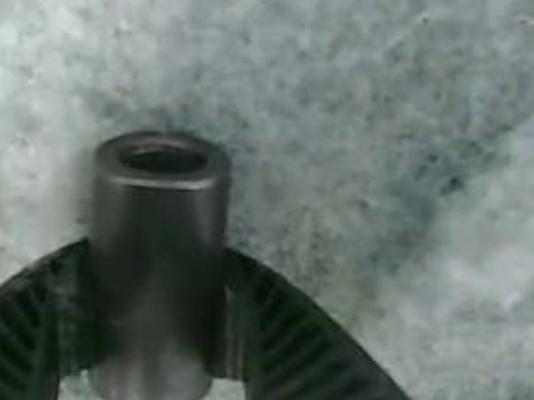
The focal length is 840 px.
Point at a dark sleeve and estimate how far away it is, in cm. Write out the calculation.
Pixel: (160, 192)
Opposite edges: (98, 269), (221, 273)
Span in the image = √((221 − 98)² + (273 − 269)²) = 123 px
True span ≈ 1.6 cm
Depth = focal length × true span / span in the image = 840 × 1.6 / 123 = 10.9 cm
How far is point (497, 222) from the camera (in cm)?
11.9
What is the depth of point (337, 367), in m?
0.098
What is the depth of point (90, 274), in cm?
11.3
